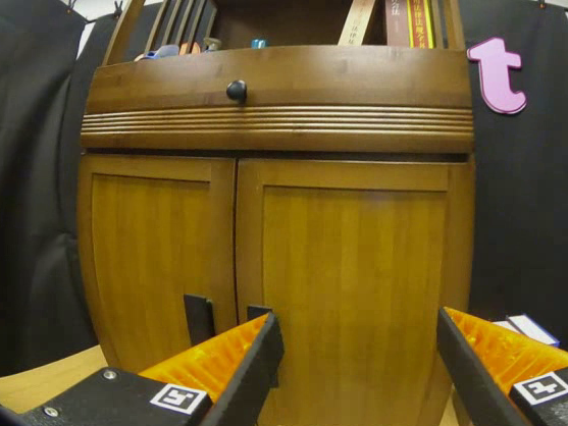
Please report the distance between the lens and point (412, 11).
Approximately 47.2 cm
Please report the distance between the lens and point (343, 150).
Approximately 32.3 cm
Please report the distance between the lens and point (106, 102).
Approximately 39.0 cm
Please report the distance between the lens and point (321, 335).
Approximately 35.2 cm
